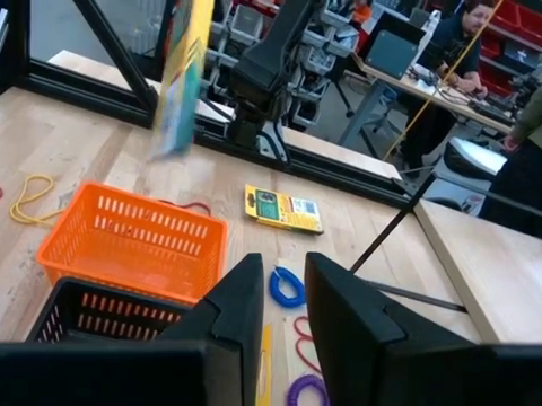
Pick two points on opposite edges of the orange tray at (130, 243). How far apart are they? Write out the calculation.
Actual size ~ 15.5 cm
Edges: (52, 230), (223, 255)
Size in the image = sqrt((223 - 52)**2 + (255 - 230)**2) = 173 px
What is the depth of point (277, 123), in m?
0.640
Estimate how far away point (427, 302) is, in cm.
51.6
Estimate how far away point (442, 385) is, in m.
0.043
